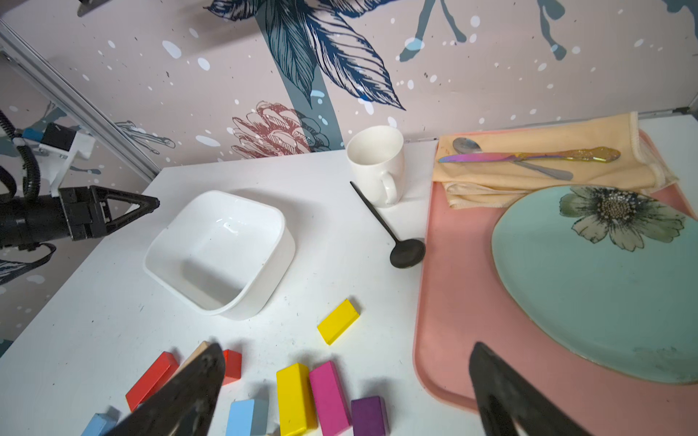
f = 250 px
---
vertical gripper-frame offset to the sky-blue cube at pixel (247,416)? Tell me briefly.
Approximately 0.204 m down.

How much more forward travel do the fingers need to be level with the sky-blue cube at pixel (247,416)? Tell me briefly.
I'd say 0.079 m.

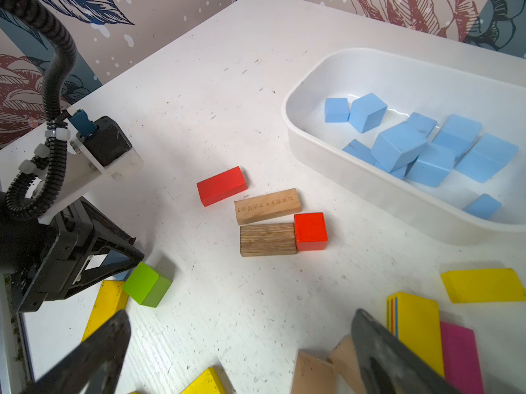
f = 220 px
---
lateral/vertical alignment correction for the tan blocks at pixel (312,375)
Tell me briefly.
The move is 0.053 m to the right and 0.100 m down.

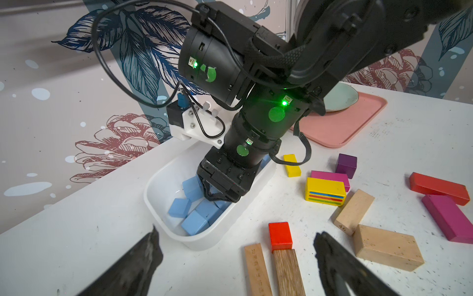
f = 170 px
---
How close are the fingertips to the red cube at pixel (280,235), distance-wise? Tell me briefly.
0.166 m away.

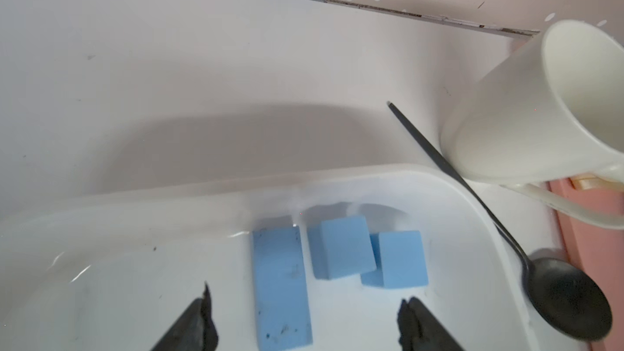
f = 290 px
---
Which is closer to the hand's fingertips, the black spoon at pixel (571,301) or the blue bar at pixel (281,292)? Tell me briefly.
The blue bar is closer.

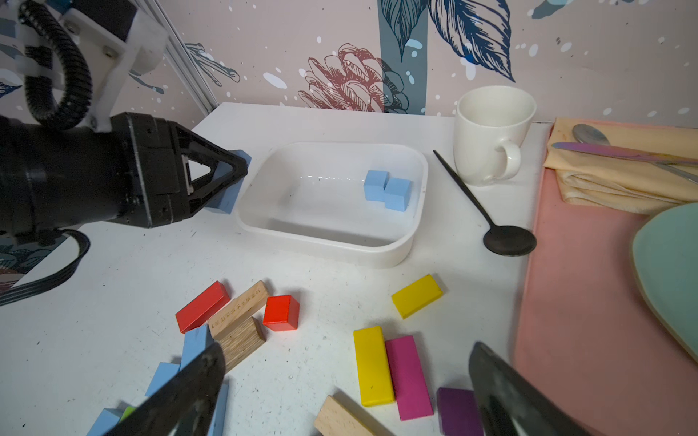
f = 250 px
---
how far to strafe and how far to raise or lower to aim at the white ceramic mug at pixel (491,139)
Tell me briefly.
Jog 0.160 m to the right and 0.037 m up.

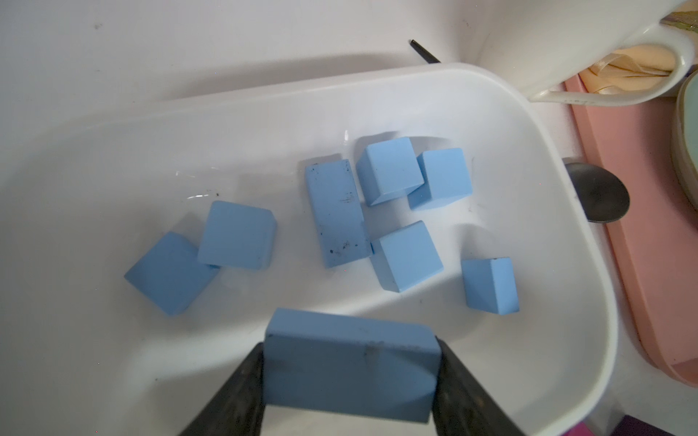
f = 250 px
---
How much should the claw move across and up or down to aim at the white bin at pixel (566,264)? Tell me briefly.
0.117 m to the right and 0.006 m up.

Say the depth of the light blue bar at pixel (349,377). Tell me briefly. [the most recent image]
The camera is 0.084 m from the light blue bar at pixel (349,377).

